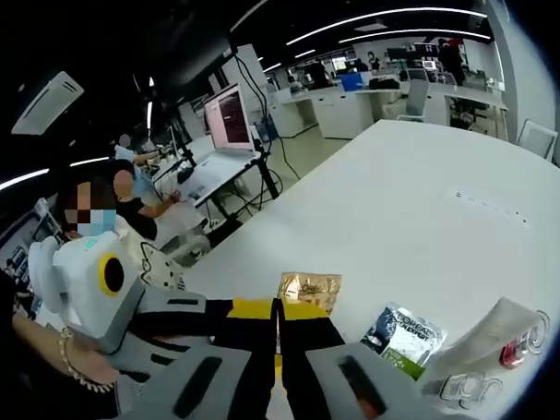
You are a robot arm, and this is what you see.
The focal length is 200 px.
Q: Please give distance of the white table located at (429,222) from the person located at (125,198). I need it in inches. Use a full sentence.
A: The estimated distance from the person located at (125,198) to the white table located at (429,222) is 63.0 inches.
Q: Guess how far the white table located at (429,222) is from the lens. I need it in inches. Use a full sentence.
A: From where the picture was taken, the white table located at (429,222) is about 13.0 inches away.
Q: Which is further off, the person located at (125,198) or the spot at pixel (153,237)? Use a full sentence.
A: Of the person located at (125,198) and the spot at pixel (153,237), the one with the larger depth is the spot at pixel (153,237).
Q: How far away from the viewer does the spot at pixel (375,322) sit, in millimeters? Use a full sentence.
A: The spot at pixel (375,322) appears at a camera distance of 235 millimeters.
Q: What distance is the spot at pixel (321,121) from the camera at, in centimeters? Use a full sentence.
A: The range from the camera to the spot at pixel (321,121) is 279.6 centimeters.
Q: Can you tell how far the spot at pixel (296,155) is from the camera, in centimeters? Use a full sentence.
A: Along the camera's viewing axis, the spot at pixel (296,155) is 282.8 centimeters out.
